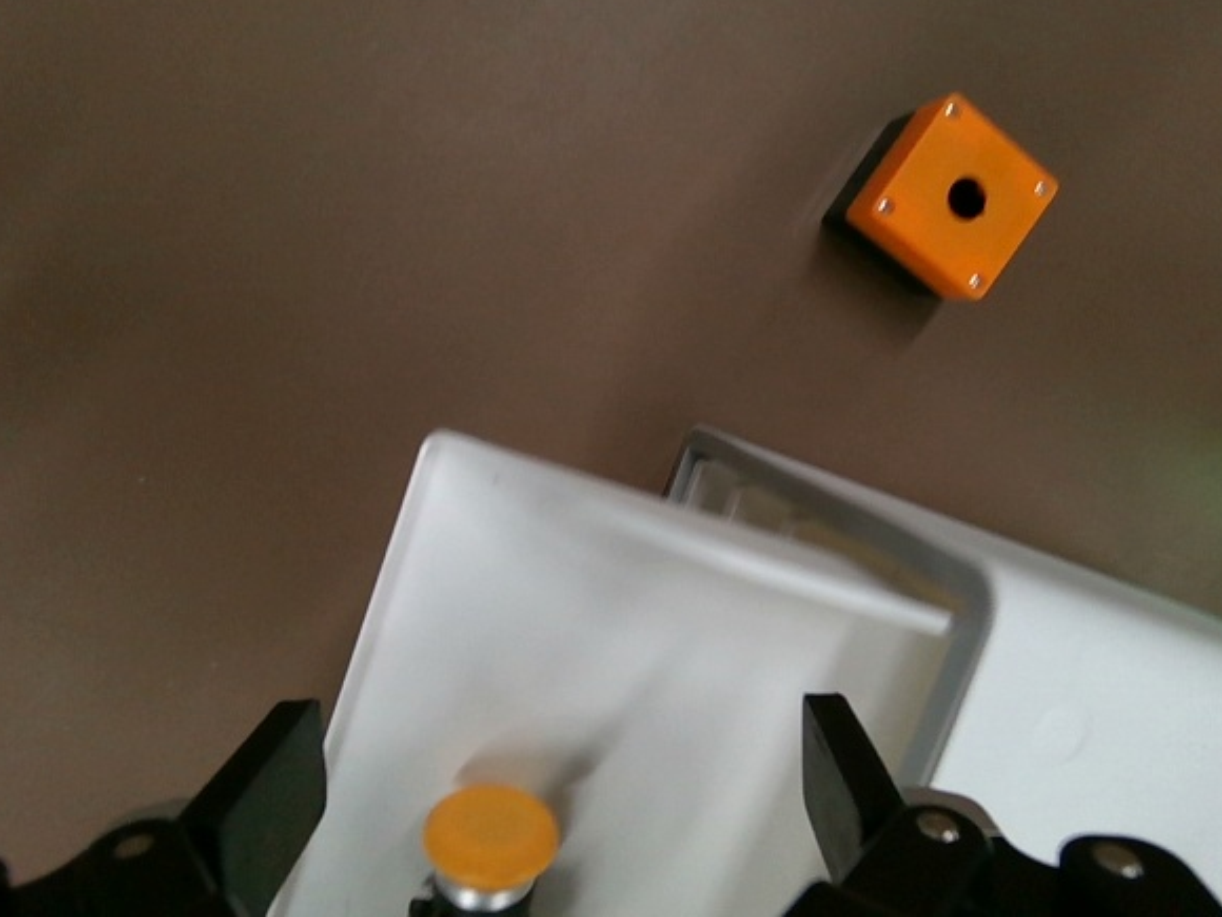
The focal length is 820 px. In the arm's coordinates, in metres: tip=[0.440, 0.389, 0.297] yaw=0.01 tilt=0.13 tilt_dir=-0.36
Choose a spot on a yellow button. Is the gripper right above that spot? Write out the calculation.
Yellow button: pixel (489, 837)
Spot straight below the gripper: (546, 574)
Gap right in the picture ≈ -0.019 m
Gap up in the picture ≈ -0.072 m
Picture right, in the arm's axes = (cos(yaw), sin(yaw)) = (cos(0.01), sin(0.01)) = (1.000, 0.010)
Picture up, in the arm's axes = (-sin(yaw), cos(yaw)) = (-0.010, 1.000)
Move = gap right × picture right + gap up × picture up = -0.019 × (1.000, 0.010) + (-0.072) × (-0.010, 1.000) = (-0.018, -0.072) m
Target = tip + move = (0.440, 0.389) + (-0.018, -0.072) = (0.422, 0.317) m
Length of the move = √((-0.018)² + (-0.072)²) = 0.074 m
Lined up (within 0.02 m)? 0.074 ≥ 0.02, so no
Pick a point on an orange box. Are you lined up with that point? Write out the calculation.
Orange box: pixel (953, 199)
Spot straight below the gripper: (546, 574)
Gap right in the picture ≈ 0.220 m
Gap up in the picture ≈ 0.125 m
Picture right, in the arm's axes = (cos(yaw), sin(yaw)) = (cos(0.01), sin(0.01)) = (1.000, 0.010)
Picture up, in the arm's axes = (-sin(yaw), cos(yaw)) = (-0.010, 1.000)
Move = gap right × picture right + gap up × picture up = 0.220 × (1.000, 0.010) + 0.125 × (-0.010, 1.000) = (0.219, 0.127) m
Target = tip + move = (0.440, 0.389) + (0.219, 0.127) = (0.659, 0.516) m
Length of the move = √(0.219² + 0.127²) = 0.253 m
Lined up (within 0.02 m)? 0.253 ≥ 0.02, so no
